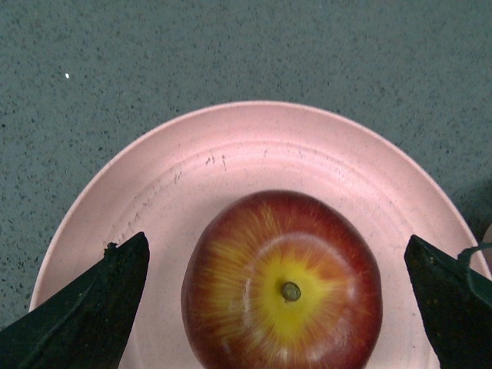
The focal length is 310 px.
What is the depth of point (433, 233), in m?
0.17
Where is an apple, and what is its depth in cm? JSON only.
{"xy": [280, 291], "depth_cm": 9.9}
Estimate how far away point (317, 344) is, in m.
0.10
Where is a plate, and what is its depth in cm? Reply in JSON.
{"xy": [217, 154], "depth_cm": 18.5}
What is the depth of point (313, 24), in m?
0.27
